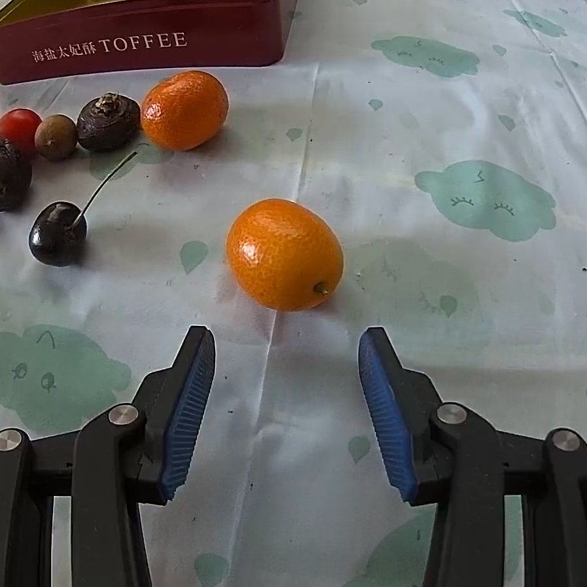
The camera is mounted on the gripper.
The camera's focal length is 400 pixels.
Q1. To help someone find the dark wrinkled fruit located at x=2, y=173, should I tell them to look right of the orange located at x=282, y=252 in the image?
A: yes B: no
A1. B

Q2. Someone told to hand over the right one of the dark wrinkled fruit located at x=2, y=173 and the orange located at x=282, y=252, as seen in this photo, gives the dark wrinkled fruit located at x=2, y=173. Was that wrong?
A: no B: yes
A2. B

